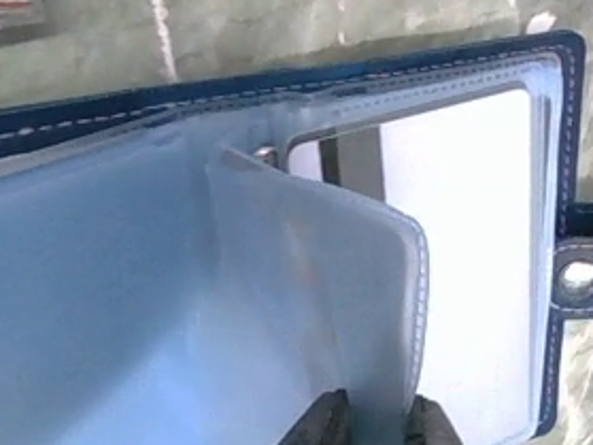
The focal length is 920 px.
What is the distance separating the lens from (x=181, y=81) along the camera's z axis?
16.3 cm

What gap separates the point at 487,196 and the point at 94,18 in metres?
0.08

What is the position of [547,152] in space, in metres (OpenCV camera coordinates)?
(0.053, -0.015, 0.191)

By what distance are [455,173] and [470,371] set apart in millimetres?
49

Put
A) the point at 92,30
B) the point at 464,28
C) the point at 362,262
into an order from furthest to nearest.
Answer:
the point at 464,28
the point at 92,30
the point at 362,262

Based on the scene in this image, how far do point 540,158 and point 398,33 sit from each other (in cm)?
3.9

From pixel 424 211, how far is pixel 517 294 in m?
0.04

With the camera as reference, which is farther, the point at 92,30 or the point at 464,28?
the point at 464,28

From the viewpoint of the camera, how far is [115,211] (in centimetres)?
15.5

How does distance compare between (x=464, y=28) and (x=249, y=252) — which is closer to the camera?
(x=249, y=252)

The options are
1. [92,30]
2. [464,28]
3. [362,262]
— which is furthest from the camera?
[464,28]

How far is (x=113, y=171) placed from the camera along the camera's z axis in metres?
0.15

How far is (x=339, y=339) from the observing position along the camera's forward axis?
14.2 centimetres

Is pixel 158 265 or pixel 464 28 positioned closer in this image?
pixel 158 265

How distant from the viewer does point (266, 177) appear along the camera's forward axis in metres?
0.15

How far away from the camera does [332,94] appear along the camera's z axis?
0.17 m

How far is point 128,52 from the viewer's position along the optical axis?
0.16 meters

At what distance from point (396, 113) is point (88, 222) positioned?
0.191ft

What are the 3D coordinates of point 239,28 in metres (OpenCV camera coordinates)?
(-0.009, -0.033, 0.166)

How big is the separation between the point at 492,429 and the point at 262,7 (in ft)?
0.37

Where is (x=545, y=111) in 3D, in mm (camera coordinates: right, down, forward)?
(52, -23, 188)

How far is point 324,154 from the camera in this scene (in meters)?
0.17

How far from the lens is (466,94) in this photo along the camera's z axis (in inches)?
6.96
